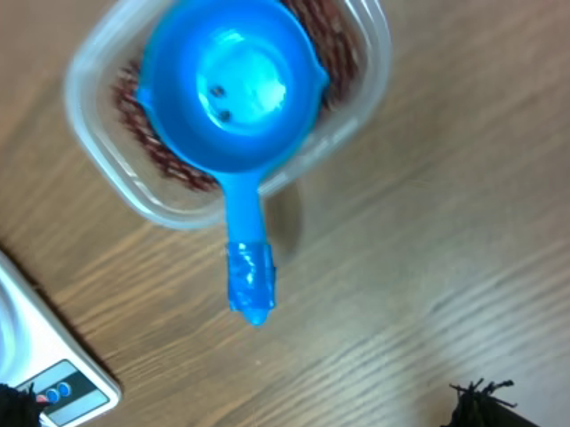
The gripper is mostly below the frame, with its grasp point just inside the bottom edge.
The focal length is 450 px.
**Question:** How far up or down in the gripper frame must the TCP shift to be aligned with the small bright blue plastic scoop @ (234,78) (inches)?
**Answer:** up by 2 inches

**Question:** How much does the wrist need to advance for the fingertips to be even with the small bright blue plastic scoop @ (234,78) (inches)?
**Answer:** 8 inches

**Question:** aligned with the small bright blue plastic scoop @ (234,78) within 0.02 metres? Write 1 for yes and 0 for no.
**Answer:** 0

